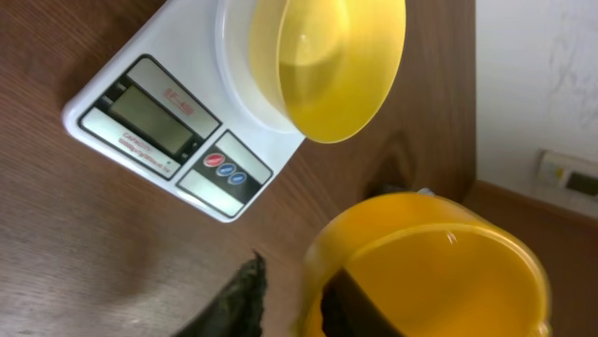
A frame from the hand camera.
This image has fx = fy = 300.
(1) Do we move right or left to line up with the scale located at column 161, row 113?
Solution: left
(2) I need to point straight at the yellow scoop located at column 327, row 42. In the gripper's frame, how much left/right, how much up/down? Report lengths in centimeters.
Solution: 2.2 to the right / 5.7 up
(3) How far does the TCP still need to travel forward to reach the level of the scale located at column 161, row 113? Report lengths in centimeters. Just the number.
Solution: 11.5
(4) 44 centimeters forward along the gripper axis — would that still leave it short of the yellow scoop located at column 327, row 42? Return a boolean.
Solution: False
